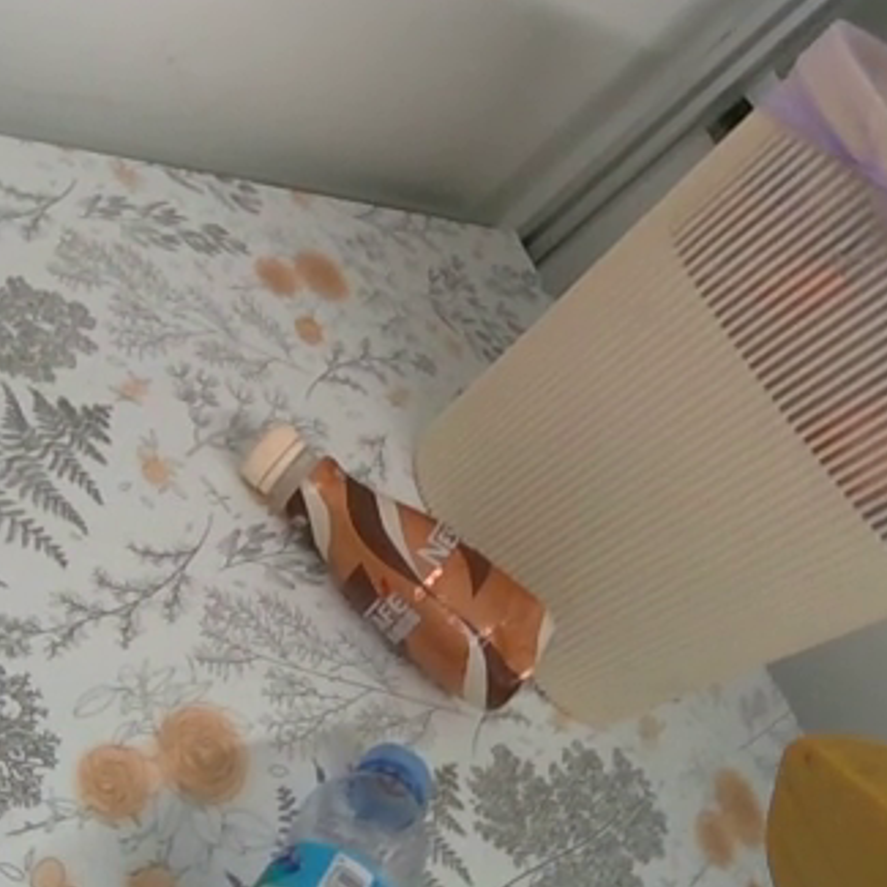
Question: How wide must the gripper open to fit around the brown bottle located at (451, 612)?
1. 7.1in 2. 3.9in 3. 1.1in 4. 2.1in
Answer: 4. 2.1in

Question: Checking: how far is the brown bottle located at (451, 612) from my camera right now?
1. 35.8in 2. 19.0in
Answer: 2. 19.0in

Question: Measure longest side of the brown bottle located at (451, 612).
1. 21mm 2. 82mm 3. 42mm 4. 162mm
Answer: 4. 162mm

